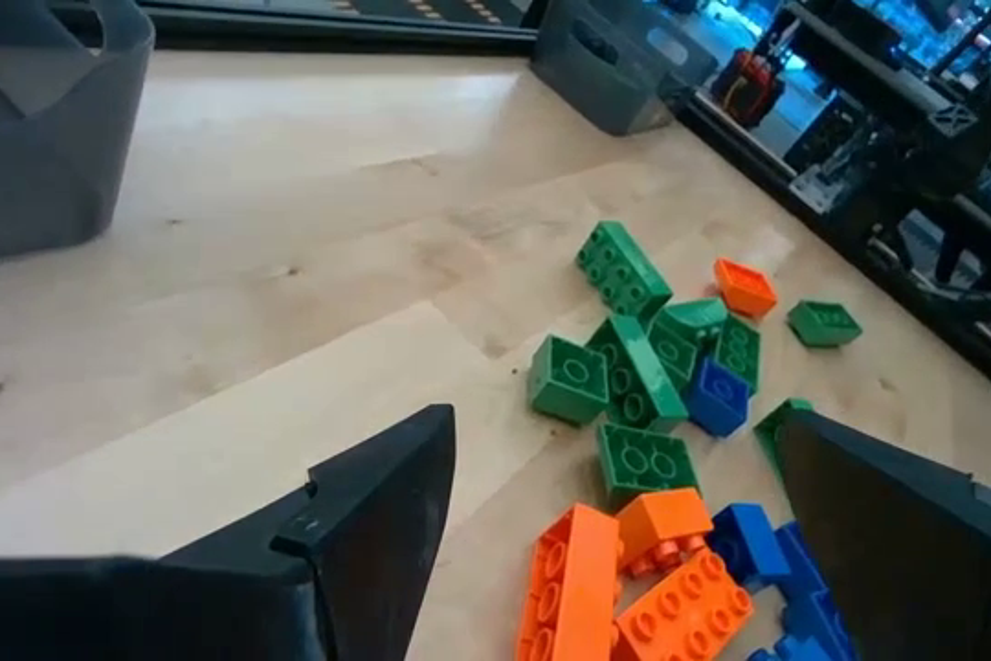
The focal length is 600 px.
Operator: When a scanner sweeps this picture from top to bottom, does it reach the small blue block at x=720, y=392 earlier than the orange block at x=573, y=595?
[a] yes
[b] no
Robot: [a] yes
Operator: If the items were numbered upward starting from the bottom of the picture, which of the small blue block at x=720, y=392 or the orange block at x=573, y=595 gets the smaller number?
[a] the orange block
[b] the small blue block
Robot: [a] the orange block
